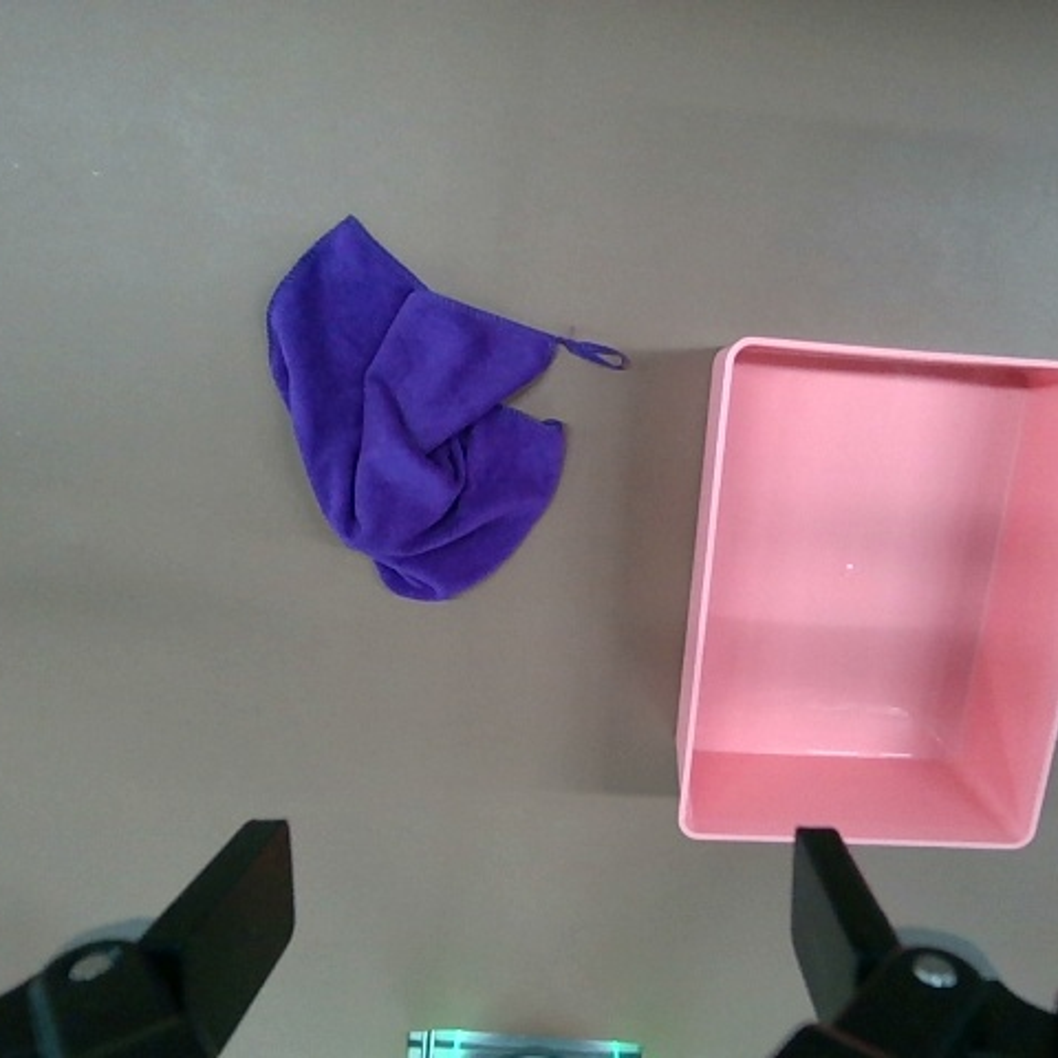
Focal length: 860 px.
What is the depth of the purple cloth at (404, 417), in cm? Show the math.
Actual span: about 20.8 cm
Endpoints: (270, 343), (552, 498)
Span in pixels = sqrt((552 - 270)^2 + (498 - 343)^2) = 322 px
Distance = focal length * actual span / span in pixels = 860 * 20.8 / 322 = 55.6 cm
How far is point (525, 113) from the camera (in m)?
0.530
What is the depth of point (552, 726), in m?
0.639
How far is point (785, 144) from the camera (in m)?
0.540
